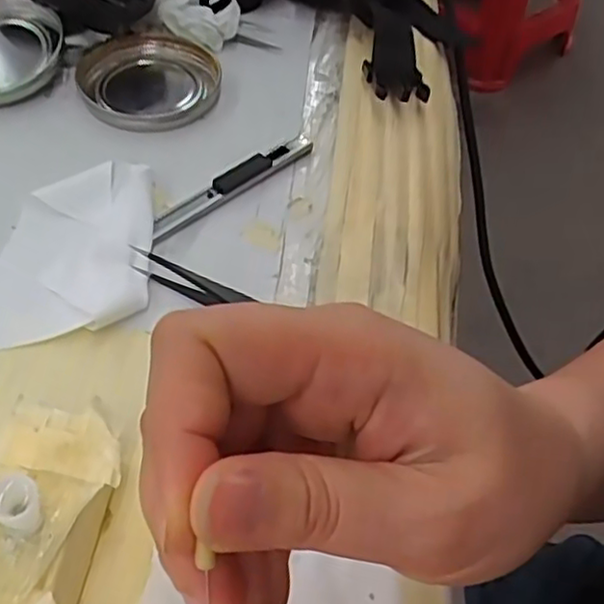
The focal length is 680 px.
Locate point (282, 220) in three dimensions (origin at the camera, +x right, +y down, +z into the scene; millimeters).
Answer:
(-10, -39, 337)

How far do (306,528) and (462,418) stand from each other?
0.044 meters

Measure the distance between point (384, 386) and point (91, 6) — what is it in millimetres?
332

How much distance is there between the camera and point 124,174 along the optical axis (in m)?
0.341

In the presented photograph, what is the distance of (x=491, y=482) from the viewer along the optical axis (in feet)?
0.491

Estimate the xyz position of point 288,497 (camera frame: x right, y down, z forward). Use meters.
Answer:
(-0.003, 0.039, 0.132)

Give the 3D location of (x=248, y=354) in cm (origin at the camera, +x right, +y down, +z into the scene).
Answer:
(-1.1, 1.1, 13.8)

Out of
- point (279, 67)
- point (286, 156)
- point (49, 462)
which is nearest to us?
point (49, 462)

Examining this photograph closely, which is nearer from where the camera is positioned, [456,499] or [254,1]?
[456,499]

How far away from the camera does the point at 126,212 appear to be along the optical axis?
323 mm

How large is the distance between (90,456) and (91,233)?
0.135m

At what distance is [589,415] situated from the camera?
206 millimetres

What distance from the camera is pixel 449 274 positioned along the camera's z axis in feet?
1.094

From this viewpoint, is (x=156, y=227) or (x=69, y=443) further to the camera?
(x=156, y=227)

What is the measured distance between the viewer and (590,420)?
0.665 ft

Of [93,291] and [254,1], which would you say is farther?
[254,1]

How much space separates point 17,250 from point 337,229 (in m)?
0.150

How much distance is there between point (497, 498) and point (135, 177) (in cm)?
25.0

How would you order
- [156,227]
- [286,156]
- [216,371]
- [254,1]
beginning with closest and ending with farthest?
[216,371]
[156,227]
[286,156]
[254,1]

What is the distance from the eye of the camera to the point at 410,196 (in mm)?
343

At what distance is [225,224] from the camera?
32.7 cm

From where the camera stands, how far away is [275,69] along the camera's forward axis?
420 mm
